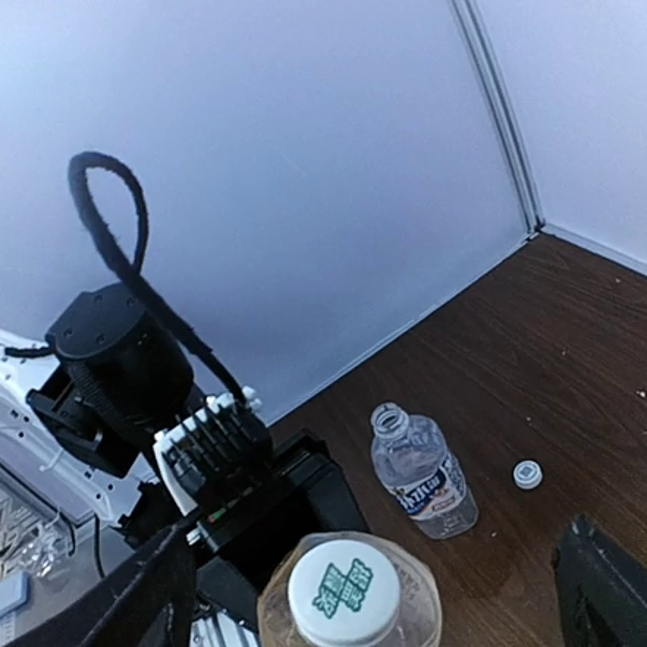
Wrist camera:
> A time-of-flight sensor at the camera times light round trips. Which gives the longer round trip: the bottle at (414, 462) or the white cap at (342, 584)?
The bottle
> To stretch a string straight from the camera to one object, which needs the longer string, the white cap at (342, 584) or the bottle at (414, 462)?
The bottle
